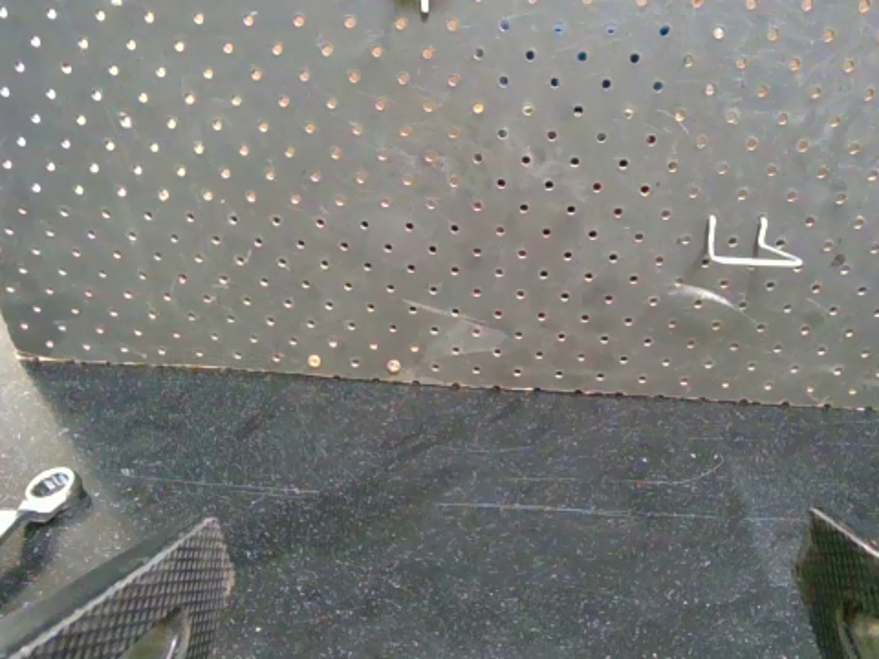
Query: In a mirrored copy of this image, which would be further right, the wrench located at <54, 487> or the triangular hook located at <793, 262>?
Result: the wrench
Query: If the image were mistakenly rotated 180 degrees, which side of centre would the wrench located at <54, 487> land on, left or right?
Result: right
Query: If the camera pans steadily, which direction, right or left, makes the triangular hook located at <793, 262> drop out of view soonest?
Result: left
